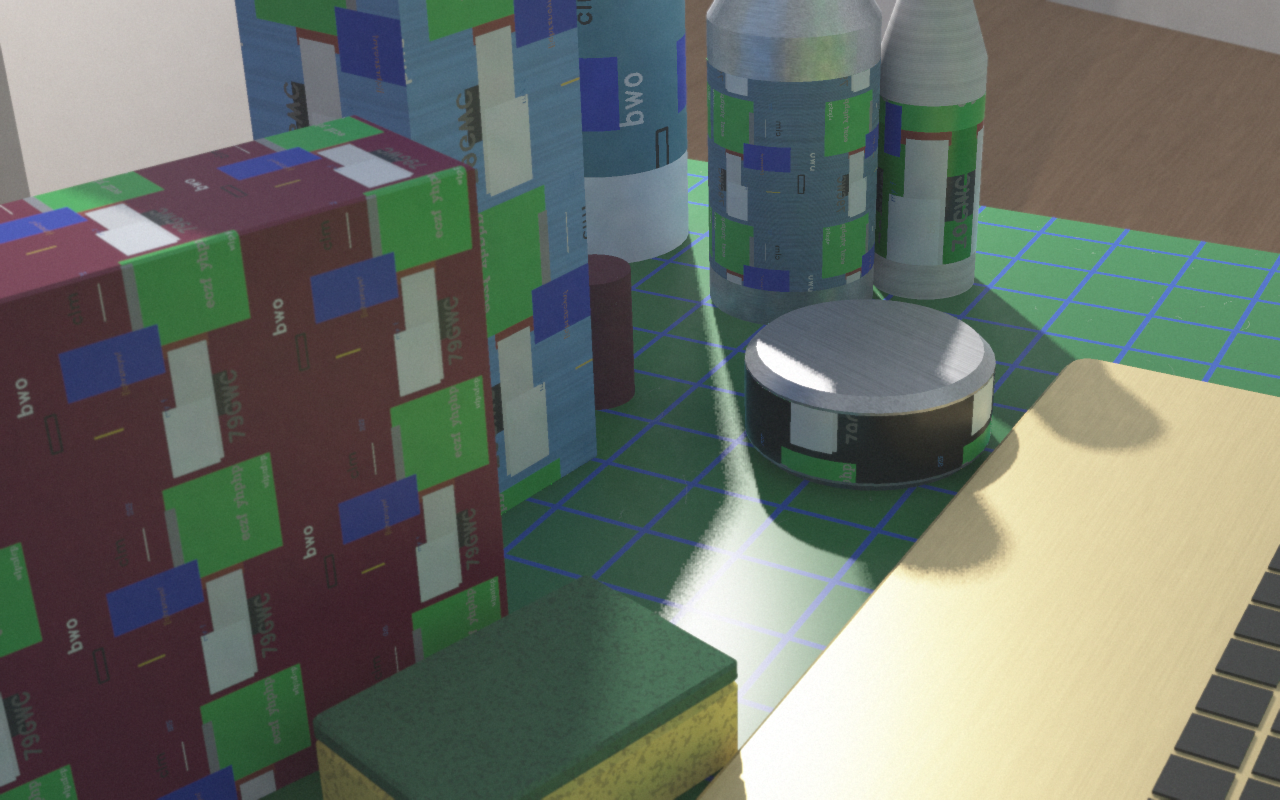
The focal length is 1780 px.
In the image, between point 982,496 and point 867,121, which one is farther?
point 867,121

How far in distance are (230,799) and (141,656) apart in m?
0.054

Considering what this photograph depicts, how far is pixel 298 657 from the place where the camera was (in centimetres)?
44.9

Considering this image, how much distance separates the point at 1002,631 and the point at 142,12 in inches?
56.58

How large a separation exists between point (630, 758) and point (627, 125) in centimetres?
36.7

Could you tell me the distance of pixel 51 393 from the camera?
1.250 feet

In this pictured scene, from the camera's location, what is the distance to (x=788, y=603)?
530 mm

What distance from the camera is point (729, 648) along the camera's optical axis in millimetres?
511

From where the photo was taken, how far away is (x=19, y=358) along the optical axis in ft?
1.226

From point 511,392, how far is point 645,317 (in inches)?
6.23

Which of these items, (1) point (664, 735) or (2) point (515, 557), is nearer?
(1) point (664, 735)

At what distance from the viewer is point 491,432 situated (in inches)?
18.27

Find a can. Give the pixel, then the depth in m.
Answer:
[869,394], 0.573 m

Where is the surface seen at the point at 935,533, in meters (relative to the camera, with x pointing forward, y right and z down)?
(0.540, 0.090, 0.041)

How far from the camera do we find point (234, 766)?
1.469 feet

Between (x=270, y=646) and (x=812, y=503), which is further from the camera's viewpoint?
(x=812, y=503)

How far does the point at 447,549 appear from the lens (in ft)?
1.536

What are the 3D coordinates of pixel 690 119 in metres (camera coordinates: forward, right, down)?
(3.426, 0.097, -0.541)
